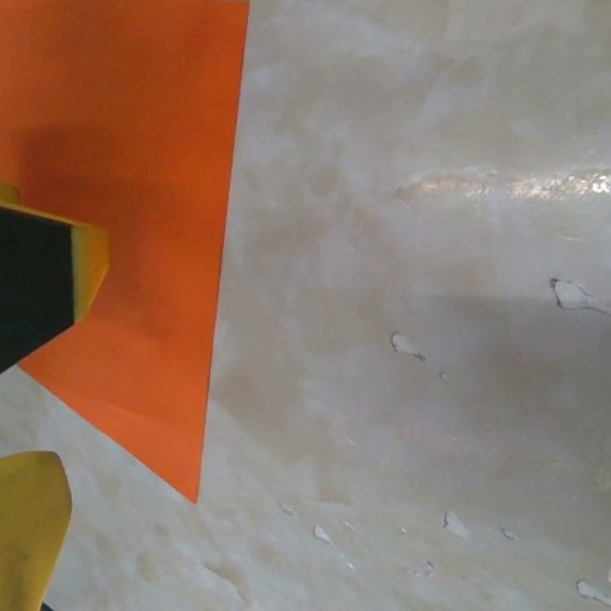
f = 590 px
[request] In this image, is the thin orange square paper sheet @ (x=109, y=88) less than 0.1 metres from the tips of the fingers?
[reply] No
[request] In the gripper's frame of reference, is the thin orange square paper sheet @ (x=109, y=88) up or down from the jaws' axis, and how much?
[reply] 0.031 metres up
